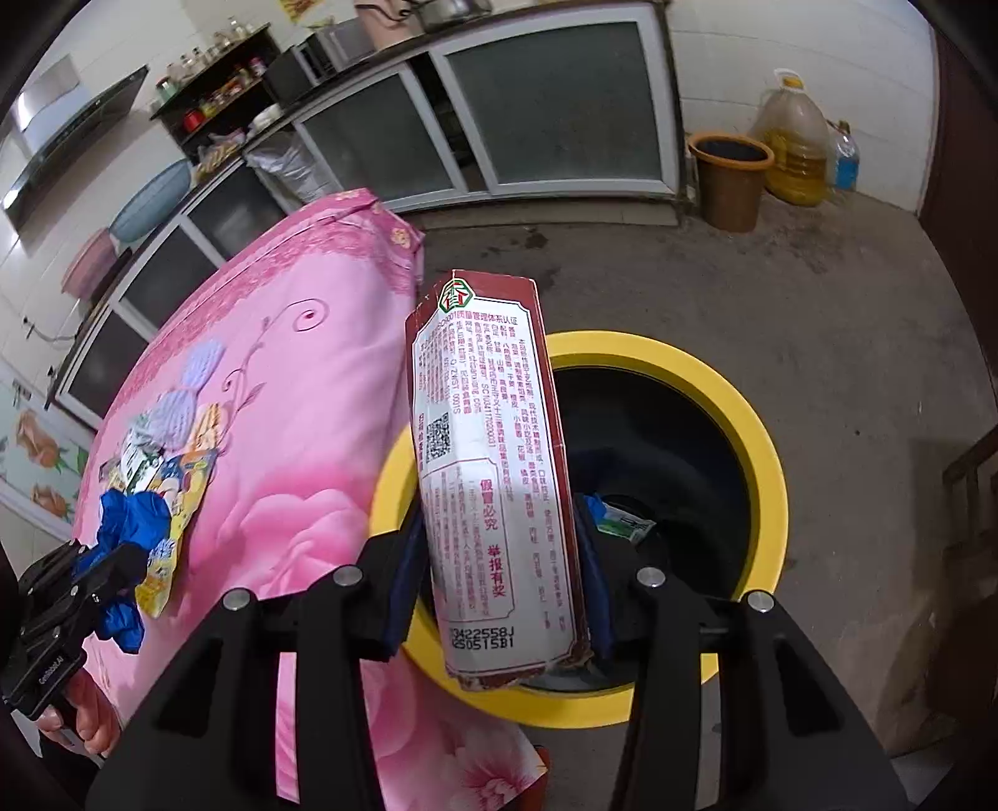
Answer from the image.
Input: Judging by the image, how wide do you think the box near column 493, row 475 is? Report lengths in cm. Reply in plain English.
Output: Width-wise, the box near column 493, row 475 comes in at 4.0 centimetres.
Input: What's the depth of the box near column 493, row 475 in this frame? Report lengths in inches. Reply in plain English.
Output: The camera is separated from the box near column 493, row 475 by 3.6 inches.
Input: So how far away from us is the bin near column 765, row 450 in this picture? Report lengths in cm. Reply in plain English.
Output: Relative to the camera, the bin near column 765, row 450 sits at a depth of 19.8 centimetres.
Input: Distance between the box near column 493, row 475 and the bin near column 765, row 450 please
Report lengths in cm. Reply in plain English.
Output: A straight line from the box near column 493, row 475 to the bin near column 765, row 450 would be 20.0 centimetres long.
